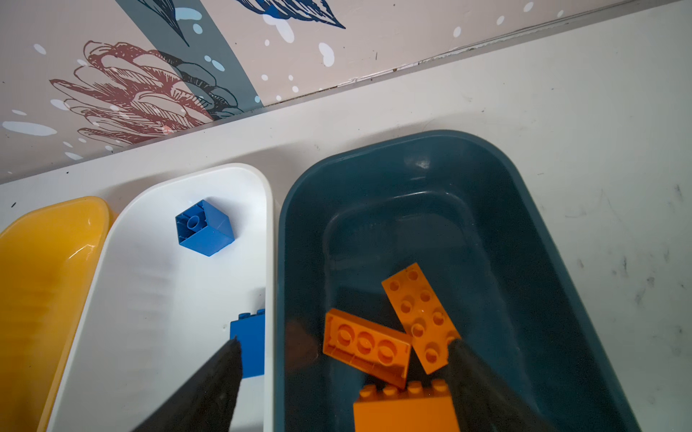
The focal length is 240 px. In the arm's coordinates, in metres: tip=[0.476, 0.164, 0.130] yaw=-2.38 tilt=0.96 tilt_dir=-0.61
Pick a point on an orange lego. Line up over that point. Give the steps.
Orange lego: at (371, 347)
Where the gripper would land: (377, 346)
Gap right in the image ≈ -0.004 m
Gap up in the image ≈ -0.001 m
Image right, in the arm's axes = (cos(yaw), sin(yaw)) = (cos(-2.38), sin(-2.38)) = (-0.724, -0.690)
Image up, in the arm's axes = (-sin(yaw), cos(yaw)) = (0.690, -0.724)
Move = gap right * image right + gap up * image up = -0.004 * (-0.724, -0.690) + (-0.001) * (0.690, -0.724) = (0.002, 0.003) m
Target = tip + move = (0.476, 0.164) + (0.002, 0.003) = (0.478, 0.167) m
Length of the move = sqrt(0.002^2 + 0.003^2) = 0.004 m
Lined up to begin with (within 0.02 m)? 0.004 < 0.02, so yes
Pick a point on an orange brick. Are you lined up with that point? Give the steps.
Orange brick: at (416, 410)
Where the gripper would land: (377, 346)
Gap right in the image ≈ 0.024 m
Gap up in the image ≈ -0.031 m
Image right, in the arm's axes = (cos(yaw), sin(yaw)) = (cos(-2.38), sin(-2.38)) = (-0.724, -0.690)
Image up, in the arm's axes = (-sin(yaw), cos(yaw)) = (0.690, -0.724)
Move = gap right * image right + gap up * image up = 0.024 * (-0.724, -0.690) + (-0.031) * (0.690, -0.724) = (-0.039, 0.006) m
Target = tip + move = (0.476, 0.164) + (-0.039, 0.006) = (0.437, 0.170) m
Length of the move = sqrt((-0.039)^2 + 0.006^2) = 0.039 m
Lined up (within 0.02 m)? 0.039 >= 0.02, so no
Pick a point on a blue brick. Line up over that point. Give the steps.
Blue brick: at (248, 327)
Where the gripper would land: (377, 346)
Gap right in the image ≈ -0.096 m
Gap up in the image ≈ 0.013 m
Image right, in the arm's axes = (cos(yaw), sin(yaw)) = (cos(-2.38), sin(-2.38)) = (-0.724, -0.690)
Image up, in the arm's axes = (-sin(yaw), cos(yaw)) = (0.690, -0.724)
Move = gap right * image right + gap up * image up = -0.096 * (-0.724, -0.690) + 0.013 * (0.690, -0.724) = (0.078, 0.057) m
Target = tip + move = (0.476, 0.164) + (0.078, 0.057) = (0.554, 0.221) m
Length of the move = sqrt(0.078^2 + 0.057^2) = 0.097 m
Lined up to begin with (within 0.02 m)? 0.097 >= 0.02, so no
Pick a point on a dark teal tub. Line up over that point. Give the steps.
Dark teal tub: at (424, 198)
Where the gripper would land: (377, 346)
Gap right in the image ≈ 0.049 m
Gap up in the image ≈ 0.112 m
Image right, in the arm's axes = (cos(yaw), sin(yaw)) = (cos(-2.38), sin(-2.38)) = (-0.724, -0.690)
Image up, in the arm's axes = (-sin(yaw), cos(yaw)) = (0.690, -0.724)
Move = gap right * image right + gap up * image up = 0.049 * (-0.724, -0.690) + 0.112 * (0.690, -0.724) = (0.042, -0.115) m
Target = tip + move = (0.476, 0.164) + (0.042, -0.115) = (0.518, 0.049) m
Length of the move = sqrt(0.042^2 + (-0.115)^2) = 0.122 m
Lined up to begin with (within 0.02 m)? 0.122 >= 0.02, so no
